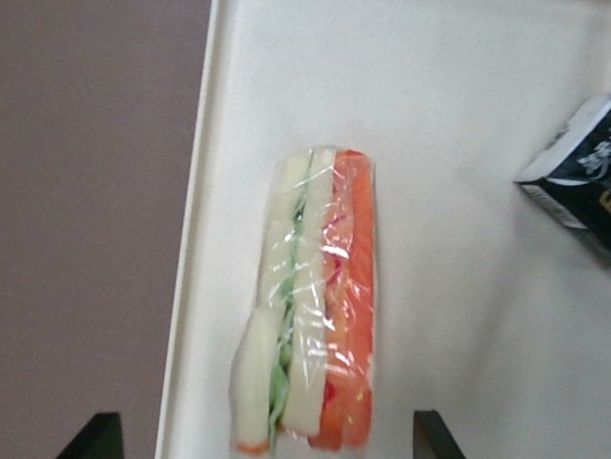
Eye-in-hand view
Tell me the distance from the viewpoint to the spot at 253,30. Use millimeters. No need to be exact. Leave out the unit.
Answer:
249
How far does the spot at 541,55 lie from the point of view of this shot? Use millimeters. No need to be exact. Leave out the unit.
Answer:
246
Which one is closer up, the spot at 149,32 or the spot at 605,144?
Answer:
spot at 605,144
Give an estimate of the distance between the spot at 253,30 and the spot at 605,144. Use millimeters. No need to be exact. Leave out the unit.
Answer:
173
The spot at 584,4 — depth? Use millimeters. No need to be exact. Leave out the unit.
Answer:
243
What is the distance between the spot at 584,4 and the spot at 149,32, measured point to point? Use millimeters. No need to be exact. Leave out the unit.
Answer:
216
